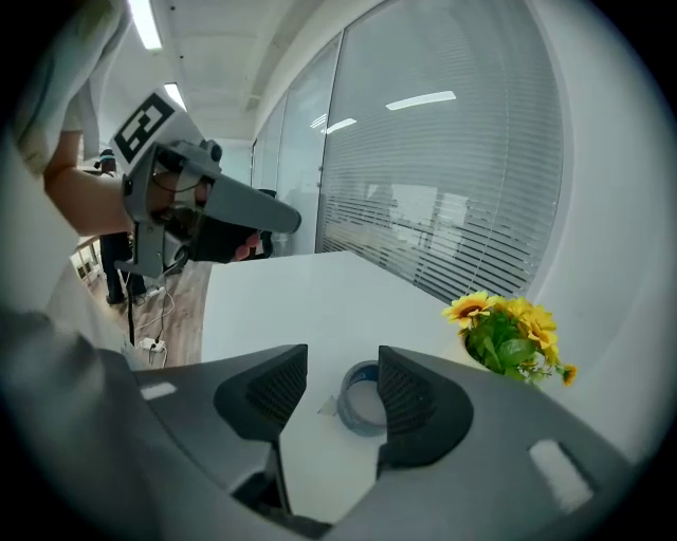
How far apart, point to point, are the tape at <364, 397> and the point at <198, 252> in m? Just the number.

0.282

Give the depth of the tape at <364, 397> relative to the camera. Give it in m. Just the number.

0.194

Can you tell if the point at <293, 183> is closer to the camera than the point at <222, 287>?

No

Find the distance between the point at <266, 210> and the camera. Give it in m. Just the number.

0.113

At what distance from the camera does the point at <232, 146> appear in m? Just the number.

3.104

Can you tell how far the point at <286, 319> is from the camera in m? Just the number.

0.319

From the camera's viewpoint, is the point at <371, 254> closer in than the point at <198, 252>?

No

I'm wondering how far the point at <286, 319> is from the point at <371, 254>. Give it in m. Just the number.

0.513

